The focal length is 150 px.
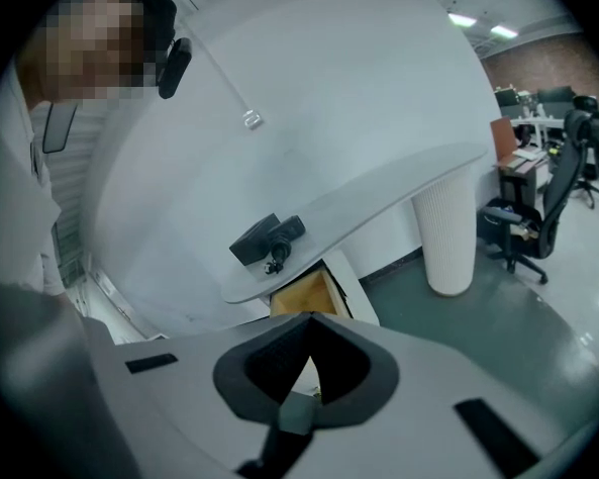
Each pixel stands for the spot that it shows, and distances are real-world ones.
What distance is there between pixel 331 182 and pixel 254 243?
55.4 centimetres

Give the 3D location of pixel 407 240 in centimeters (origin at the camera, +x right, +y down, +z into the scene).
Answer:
(74.6, 0.4, 91.0)

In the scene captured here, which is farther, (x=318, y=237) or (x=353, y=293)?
(x=353, y=293)

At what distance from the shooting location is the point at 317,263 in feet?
1.621

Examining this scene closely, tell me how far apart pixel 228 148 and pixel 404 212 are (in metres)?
1.122

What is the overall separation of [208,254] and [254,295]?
2.903 feet

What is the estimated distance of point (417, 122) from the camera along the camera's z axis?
1.994 feet

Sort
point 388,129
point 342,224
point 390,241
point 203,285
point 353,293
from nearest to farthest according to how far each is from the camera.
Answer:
point 342,224
point 353,293
point 388,129
point 390,241
point 203,285

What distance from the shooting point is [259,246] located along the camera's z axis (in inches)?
20.02

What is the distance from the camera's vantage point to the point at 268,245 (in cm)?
54.2

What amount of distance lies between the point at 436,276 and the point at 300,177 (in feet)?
2.995

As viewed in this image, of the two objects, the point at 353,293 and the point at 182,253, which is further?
the point at 182,253

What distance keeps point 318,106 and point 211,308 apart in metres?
1.774

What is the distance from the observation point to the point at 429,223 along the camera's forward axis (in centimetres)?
52.0

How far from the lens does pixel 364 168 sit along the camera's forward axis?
0.754m

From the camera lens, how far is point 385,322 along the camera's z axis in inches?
29.24

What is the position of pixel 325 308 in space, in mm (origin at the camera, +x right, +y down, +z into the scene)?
(85, 231, 477)

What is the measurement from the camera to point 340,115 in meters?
0.649

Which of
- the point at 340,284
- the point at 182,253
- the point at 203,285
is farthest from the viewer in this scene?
the point at 203,285

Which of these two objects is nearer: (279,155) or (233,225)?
(279,155)

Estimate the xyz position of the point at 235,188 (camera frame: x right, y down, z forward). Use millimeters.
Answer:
(-373, -296, 838)

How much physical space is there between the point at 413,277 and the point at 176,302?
216.7 cm

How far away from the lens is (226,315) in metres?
1.328
